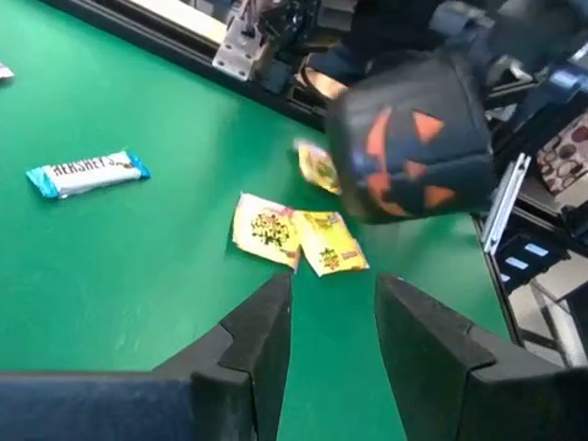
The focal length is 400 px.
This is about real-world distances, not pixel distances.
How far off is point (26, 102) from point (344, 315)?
0.36 m

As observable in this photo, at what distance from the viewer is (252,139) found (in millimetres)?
487

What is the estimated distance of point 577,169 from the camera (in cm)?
236.7

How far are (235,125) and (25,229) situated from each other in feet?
0.86

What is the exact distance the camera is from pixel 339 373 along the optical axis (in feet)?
1.09

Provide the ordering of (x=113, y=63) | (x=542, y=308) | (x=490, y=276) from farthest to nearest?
(x=542, y=308) → (x=490, y=276) → (x=113, y=63)

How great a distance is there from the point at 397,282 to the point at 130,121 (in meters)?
0.39

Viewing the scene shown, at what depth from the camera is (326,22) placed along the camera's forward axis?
452 millimetres

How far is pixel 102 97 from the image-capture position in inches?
16.56

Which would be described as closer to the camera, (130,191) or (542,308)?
(130,191)

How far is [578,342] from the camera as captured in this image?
6.494 feet

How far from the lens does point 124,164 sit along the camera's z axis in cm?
36.4

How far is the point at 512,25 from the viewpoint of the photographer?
0.942 ft

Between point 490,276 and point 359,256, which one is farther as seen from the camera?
point 490,276

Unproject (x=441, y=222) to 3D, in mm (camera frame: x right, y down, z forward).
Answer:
(210, 3, 561)

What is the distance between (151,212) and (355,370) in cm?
22.7

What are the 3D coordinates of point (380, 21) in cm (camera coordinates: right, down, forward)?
(9.9, -22.7, 45.0)

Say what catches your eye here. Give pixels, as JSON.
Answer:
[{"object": "black bucket", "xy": [412, 145]}]
